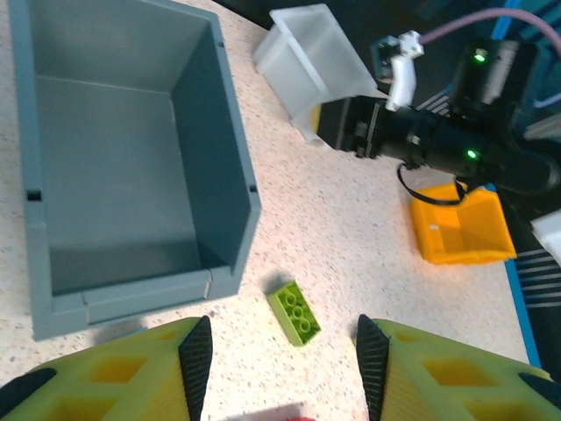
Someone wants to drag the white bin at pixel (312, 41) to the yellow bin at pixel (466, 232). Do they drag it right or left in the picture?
Right
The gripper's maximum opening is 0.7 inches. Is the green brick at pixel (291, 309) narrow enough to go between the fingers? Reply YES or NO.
NO
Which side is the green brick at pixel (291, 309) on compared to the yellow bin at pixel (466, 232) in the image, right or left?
Left
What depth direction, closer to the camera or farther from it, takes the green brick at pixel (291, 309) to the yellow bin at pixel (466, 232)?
Farther
